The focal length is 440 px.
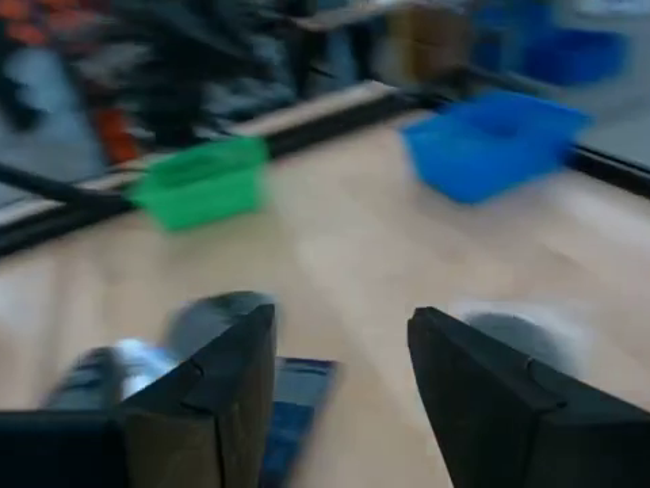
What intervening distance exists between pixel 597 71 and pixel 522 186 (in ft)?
9.365

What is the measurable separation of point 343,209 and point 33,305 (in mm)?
336

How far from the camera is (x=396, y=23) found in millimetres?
2333

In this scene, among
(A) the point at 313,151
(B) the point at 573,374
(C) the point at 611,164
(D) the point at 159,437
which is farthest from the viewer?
(A) the point at 313,151

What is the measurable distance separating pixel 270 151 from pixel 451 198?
10.73 inches

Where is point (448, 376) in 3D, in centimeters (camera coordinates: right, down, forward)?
(2.3, 2.5, 8.5)

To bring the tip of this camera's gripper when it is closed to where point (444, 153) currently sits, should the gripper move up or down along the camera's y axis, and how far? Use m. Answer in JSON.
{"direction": "up", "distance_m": 0.105}

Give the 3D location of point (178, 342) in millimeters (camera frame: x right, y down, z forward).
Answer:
(-120, 80, 350)

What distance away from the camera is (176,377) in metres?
0.066

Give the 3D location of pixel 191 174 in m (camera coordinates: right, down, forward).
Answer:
(-0.169, -0.088, 0.547)

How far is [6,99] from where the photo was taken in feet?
9.576

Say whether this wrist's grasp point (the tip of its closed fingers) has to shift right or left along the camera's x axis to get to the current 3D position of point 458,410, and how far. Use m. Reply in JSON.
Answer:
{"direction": "right", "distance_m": 0.021}

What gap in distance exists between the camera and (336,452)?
0.261m

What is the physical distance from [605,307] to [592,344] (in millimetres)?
39

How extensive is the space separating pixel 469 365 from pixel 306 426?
0.215 metres

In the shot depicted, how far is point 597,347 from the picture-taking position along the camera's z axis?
0.293 metres

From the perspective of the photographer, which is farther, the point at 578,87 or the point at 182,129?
the point at 578,87

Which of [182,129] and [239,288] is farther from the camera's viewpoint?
[182,129]

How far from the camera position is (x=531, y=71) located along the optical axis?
2.818 meters

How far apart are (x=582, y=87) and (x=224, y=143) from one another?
110.94 inches

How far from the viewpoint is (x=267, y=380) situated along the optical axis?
89 millimetres

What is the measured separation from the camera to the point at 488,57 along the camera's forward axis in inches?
110.50

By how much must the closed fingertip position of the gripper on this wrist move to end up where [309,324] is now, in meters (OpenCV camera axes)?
(-0.017, 0.044, 0.238)

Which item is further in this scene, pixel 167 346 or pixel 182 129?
pixel 182 129

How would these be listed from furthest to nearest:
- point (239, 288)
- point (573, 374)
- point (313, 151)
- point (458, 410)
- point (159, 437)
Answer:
point (313, 151) > point (239, 288) > point (573, 374) > point (458, 410) > point (159, 437)

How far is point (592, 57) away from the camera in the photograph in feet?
8.773

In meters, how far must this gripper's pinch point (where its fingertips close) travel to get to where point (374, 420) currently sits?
0.190
